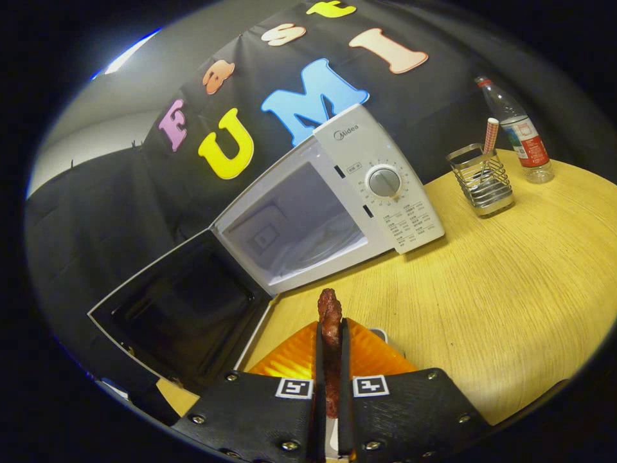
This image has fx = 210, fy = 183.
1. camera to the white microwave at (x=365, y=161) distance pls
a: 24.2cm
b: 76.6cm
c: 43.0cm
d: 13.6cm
a
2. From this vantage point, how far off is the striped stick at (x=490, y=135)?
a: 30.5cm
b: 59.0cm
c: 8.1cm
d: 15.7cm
d
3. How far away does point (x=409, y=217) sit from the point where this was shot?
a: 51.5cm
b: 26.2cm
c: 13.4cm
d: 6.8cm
b
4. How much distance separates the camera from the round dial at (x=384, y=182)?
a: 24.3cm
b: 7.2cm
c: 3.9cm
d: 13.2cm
a
